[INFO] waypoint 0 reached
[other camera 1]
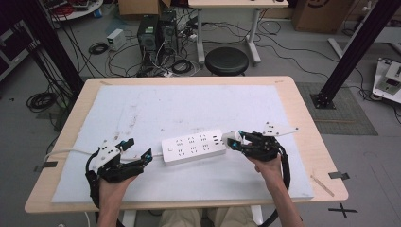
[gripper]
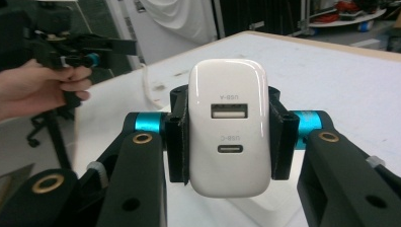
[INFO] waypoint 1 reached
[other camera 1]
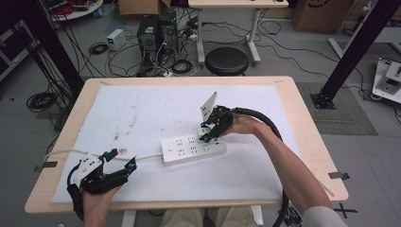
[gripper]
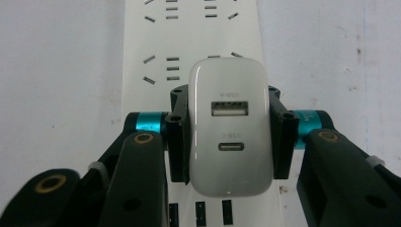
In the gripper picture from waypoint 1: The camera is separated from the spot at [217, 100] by 93 mm.
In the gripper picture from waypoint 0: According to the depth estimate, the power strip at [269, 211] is 156 mm from the camera.
